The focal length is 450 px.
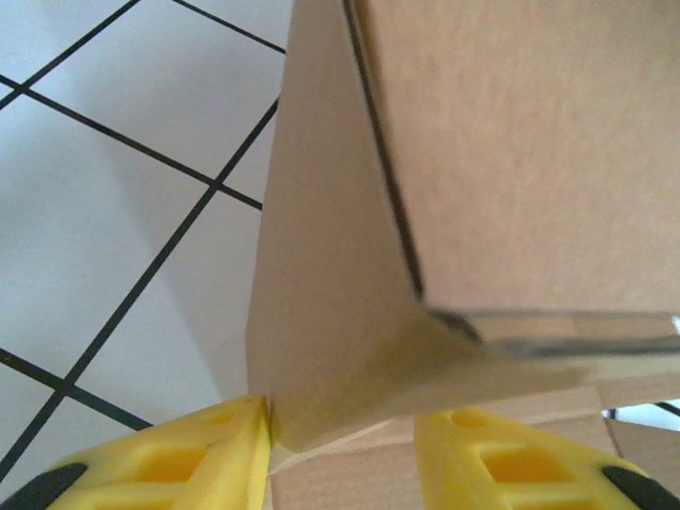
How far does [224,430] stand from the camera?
75 millimetres

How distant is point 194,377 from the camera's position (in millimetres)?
163

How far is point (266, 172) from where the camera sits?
0.213 m

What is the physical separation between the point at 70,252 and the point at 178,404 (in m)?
0.074

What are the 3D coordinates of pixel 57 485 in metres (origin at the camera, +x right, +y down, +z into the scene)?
(-0.038, 0.031, 0.059)

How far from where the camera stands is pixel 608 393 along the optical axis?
19.3cm

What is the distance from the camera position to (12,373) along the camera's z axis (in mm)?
150

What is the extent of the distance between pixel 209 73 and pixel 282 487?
0.198m

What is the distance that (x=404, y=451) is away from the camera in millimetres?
166

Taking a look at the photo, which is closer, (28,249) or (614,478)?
(614,478)

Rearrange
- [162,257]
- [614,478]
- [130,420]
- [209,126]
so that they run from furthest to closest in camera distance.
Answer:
[209,126]
[162,257]
[130,420]
[614,478]

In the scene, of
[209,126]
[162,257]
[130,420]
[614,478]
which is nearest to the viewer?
[614,478]

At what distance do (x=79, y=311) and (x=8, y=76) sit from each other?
0.125m

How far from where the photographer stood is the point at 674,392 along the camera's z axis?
0.668 ft

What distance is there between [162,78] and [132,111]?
0.088ft

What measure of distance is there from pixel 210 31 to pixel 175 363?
0.185 m

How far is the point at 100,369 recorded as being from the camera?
157 mm

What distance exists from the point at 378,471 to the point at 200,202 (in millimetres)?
130

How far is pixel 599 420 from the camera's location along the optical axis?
0.617ft

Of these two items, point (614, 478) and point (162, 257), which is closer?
point (614, 478)

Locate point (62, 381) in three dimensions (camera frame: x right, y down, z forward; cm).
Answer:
(-9.5, 4.3, 15.3)

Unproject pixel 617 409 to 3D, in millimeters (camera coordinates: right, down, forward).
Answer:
(120, 67, 194)
